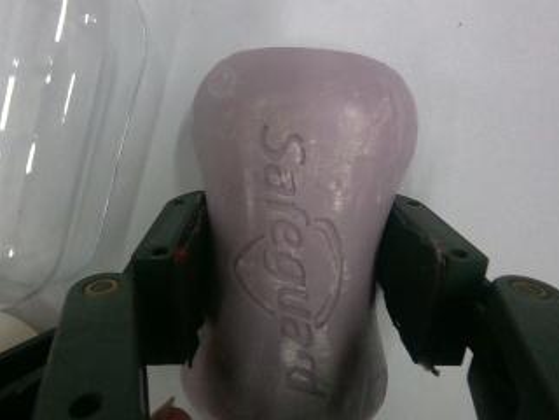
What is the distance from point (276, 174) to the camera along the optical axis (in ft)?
0.224

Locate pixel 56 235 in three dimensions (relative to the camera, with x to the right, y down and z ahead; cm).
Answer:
(-6.7, 0.8, 10.9)

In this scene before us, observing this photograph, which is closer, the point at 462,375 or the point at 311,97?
the point at 311,97

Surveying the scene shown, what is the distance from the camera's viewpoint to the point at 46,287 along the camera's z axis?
112mm

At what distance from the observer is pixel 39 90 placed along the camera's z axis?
10.3cm

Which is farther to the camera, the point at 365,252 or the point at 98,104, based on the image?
the point at 98,104

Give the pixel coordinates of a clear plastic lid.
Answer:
(9,139)

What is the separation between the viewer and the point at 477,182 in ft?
0.353

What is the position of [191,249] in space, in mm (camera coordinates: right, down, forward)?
(-18, 8, 74)

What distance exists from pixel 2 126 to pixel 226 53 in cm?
6.8

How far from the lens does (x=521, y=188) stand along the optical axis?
4.24 inches

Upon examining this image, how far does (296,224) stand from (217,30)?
0.064 m

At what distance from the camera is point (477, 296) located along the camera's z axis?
0.070 meters

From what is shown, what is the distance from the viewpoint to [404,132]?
0.074 m

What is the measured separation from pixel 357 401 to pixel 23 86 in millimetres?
119

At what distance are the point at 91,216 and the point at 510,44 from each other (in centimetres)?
12.5

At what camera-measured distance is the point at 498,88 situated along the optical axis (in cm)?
10.4
